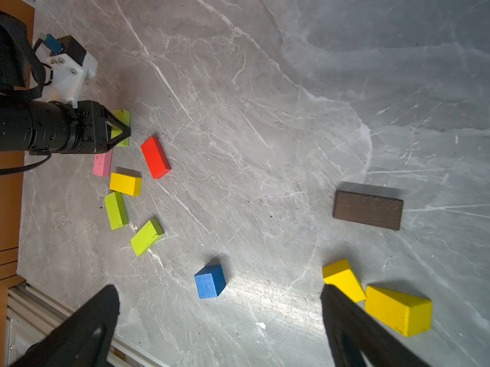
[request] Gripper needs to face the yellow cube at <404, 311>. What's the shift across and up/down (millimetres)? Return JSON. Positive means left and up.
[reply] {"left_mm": -179, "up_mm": -108}
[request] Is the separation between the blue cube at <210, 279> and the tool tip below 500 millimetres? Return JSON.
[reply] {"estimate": true}
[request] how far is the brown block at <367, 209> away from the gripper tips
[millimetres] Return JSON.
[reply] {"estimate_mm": 203}
